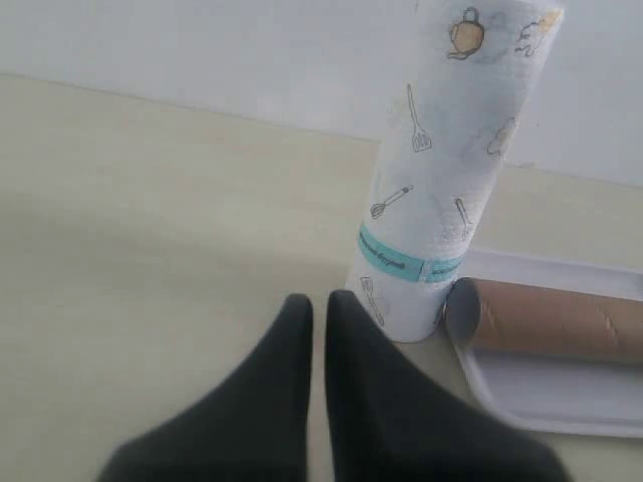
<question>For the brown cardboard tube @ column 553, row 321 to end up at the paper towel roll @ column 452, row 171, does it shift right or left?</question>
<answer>left</answer>
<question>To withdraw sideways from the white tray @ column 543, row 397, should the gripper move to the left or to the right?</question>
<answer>left</answer>
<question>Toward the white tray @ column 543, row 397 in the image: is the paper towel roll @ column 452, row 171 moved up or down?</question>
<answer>down</answer>
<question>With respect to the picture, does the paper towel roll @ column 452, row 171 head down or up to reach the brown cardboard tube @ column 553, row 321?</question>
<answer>down</answer>
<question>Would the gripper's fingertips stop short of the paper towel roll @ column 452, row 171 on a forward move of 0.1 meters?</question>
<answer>yes</answer>
